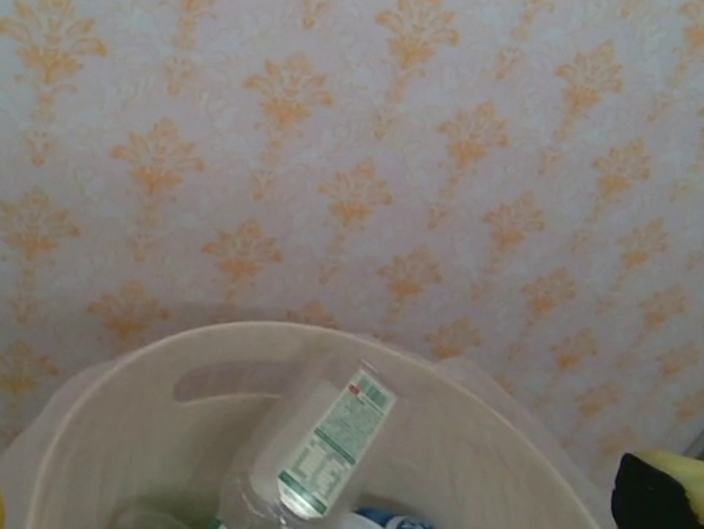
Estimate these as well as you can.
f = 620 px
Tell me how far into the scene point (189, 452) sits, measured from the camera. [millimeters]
377 mm, roughly.

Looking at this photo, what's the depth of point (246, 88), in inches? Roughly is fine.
Roughly 15 in from the viewpoint.

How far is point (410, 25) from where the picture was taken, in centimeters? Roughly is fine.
39 cm.

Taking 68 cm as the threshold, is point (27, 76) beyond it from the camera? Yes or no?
No

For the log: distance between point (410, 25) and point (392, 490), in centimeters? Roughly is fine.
About 30 cm, straight-line.

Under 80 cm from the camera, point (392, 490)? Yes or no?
Yes

